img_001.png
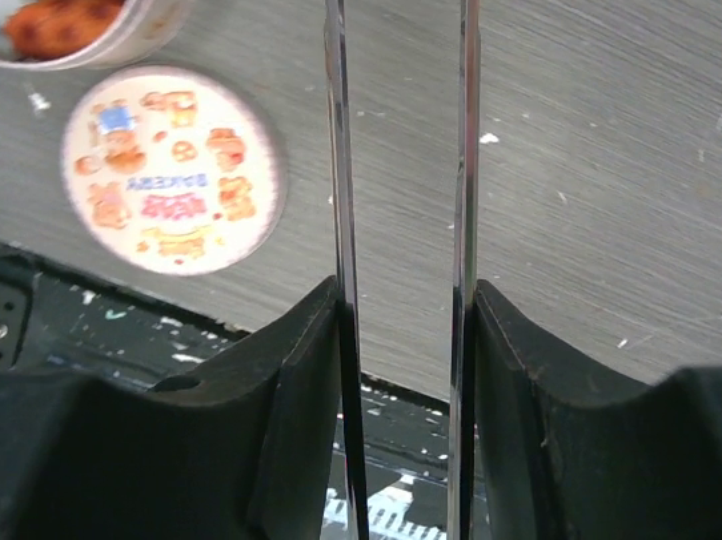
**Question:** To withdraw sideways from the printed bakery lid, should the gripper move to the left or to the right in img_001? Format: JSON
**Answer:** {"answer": "right"}

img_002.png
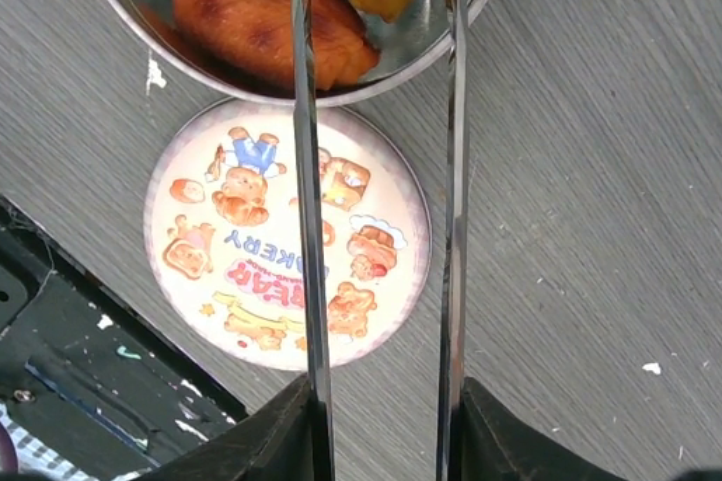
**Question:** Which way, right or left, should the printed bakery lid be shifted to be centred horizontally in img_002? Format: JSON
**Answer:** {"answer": "right"}

